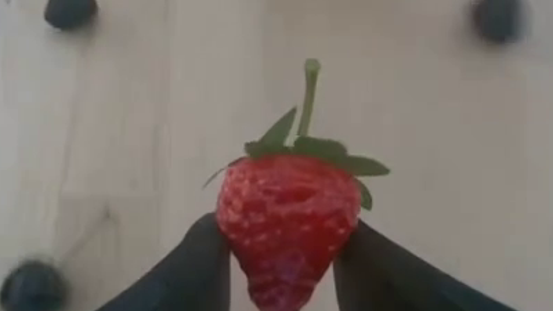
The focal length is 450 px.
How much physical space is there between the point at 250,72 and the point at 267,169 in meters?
0.13

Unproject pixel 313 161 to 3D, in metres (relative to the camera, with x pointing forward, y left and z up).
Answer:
(0.094, -0.007, -0.001)

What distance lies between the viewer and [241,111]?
206 millimetres

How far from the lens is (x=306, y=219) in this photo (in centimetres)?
8.6

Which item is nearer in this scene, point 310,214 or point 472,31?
point 310,214

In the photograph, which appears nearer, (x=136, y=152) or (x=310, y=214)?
(x=310, y=214)

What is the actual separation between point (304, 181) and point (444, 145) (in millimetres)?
135

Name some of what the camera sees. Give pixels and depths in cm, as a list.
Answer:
- red strawberry (288, 214): 8.6 cm

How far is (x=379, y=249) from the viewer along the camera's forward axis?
8.6 centimetres

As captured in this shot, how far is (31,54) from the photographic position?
0.21 meters

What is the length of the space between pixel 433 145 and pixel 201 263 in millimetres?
152

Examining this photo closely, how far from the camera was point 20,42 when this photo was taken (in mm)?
215

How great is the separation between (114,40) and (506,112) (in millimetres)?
187

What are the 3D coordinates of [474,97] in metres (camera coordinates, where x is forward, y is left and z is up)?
(0.215, -0.090, 0.026)

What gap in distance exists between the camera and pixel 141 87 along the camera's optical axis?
208mm

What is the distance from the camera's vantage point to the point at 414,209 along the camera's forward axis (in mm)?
191

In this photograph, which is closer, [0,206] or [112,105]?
[0,206]

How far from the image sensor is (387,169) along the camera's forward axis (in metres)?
0.20
